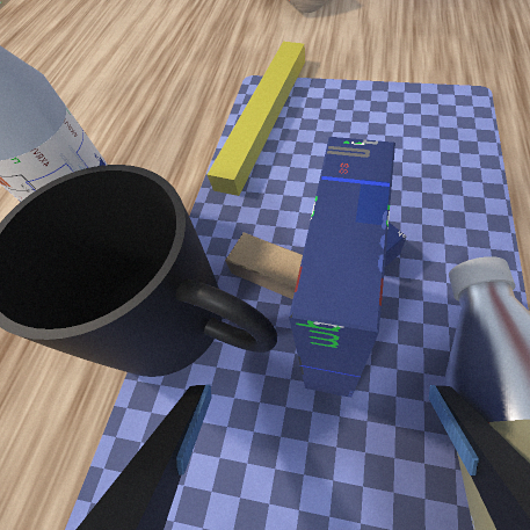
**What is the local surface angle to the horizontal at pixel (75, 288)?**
about 86°

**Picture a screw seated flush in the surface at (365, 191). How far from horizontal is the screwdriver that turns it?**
about 90°

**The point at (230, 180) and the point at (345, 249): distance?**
about 169 mm

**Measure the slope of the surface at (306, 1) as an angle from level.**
about 90°

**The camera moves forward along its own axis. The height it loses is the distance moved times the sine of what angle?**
about 60°

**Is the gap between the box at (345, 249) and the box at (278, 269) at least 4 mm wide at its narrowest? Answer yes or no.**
yes

